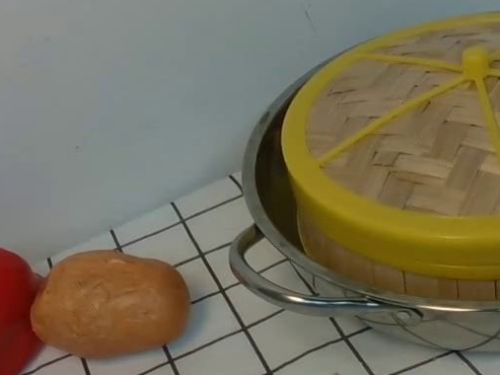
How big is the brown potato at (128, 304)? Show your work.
Physical size: about 8.9 cm
Opposite edges: (33, 304), (189, 304)
Size in the image = 189 - 33 = 156 px
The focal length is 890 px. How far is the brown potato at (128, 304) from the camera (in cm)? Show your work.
Distance = focal length * physical size / size in the image = 890 * 8.9 / 156 = 50.8 cm
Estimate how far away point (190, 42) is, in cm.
58.1
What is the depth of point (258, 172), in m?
0.525
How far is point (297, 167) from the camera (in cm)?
49.5
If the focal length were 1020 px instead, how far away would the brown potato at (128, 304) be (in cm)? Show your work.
Distance = focal length * physical size / size in the image = 1020 * 8.9 / 156 = 58.2 cm
